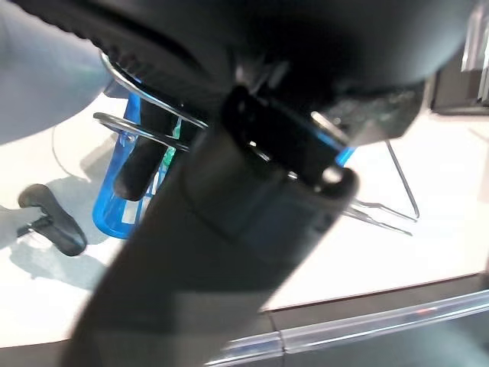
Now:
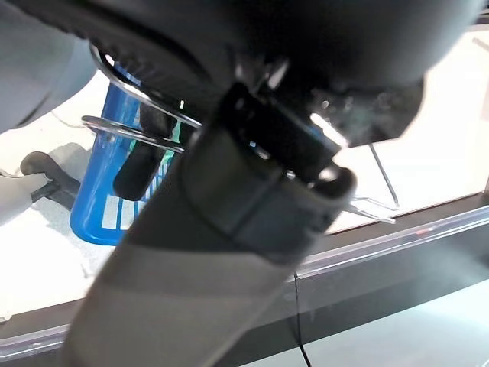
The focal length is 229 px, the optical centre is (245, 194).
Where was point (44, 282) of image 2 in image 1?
[13, 319]
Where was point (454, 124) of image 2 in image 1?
[454, 202]
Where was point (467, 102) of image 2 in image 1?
[467, 183]
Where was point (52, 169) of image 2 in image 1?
[48, 203]
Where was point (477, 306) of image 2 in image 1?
out of view
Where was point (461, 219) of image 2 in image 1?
[463, 301]
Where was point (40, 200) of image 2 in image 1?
[28, 235]
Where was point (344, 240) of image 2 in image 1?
[340, 311]
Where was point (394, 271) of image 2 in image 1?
[392, 354]
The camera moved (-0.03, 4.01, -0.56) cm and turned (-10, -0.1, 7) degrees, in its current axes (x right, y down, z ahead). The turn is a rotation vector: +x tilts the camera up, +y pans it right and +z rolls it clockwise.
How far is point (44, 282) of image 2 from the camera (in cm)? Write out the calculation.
Match in image 1: (13, 319)
Lens distortion: too large to triangulate
Estimated depth: about 61.1 cm
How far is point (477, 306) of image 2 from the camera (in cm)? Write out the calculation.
Match in image 1: out of view, so can't triangulate
Estimated depth: about 72.2 cm
